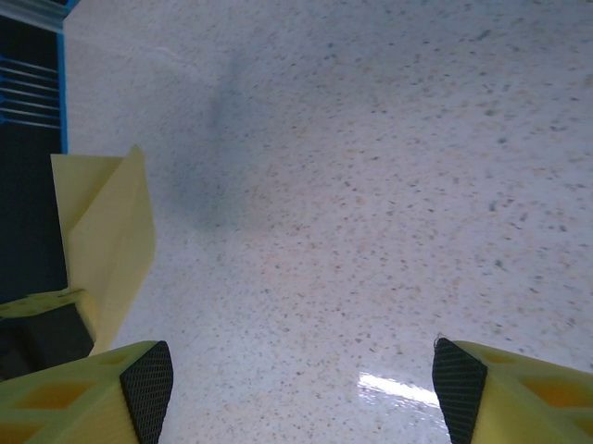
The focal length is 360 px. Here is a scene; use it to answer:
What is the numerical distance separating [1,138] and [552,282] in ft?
2.703

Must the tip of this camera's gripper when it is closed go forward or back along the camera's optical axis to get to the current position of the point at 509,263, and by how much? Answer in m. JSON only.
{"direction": "forward", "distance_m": 0.103}

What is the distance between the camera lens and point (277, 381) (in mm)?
318

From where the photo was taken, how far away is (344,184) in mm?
266

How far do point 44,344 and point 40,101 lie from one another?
65.2 cm

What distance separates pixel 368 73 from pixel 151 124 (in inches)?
12.18

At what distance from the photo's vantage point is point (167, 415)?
1.473 feet

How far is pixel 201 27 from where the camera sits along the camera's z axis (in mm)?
377

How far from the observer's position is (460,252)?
0.699ft

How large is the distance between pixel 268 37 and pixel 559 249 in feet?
0.886

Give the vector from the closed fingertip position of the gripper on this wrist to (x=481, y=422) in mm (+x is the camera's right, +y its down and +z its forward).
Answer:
(35, 4, -22)

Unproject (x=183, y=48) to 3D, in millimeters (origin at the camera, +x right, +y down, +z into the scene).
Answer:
(-127, -197, 400)

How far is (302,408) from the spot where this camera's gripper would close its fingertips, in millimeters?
237

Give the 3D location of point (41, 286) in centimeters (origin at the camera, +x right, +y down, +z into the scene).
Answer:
(-49.0, 11.6, 68.5)

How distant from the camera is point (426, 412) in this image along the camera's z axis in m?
0.230

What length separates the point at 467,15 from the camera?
20.6 centimetres

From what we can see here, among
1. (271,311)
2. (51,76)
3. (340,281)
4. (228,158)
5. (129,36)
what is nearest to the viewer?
(340,281)

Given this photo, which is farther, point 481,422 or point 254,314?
point 254,314

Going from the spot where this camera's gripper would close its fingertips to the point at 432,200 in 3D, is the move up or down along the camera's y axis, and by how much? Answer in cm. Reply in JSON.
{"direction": "up", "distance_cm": 5.0}

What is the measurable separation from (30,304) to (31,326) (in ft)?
0.110

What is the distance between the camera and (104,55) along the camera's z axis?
547 millimetres

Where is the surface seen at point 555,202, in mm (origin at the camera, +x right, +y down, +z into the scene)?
(131, -12, 182)

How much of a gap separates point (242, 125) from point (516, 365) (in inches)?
12.12

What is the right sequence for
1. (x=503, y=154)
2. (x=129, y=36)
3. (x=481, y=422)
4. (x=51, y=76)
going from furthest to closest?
1. (x=51, y=76)
2. (x=129, y=36)
3. (x=503, y=154)
4. (x=481, y=422)

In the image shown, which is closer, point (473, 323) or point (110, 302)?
point (473, 323)

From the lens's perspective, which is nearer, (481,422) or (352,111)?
(481,422)

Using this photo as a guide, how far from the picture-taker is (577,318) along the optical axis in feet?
0.582
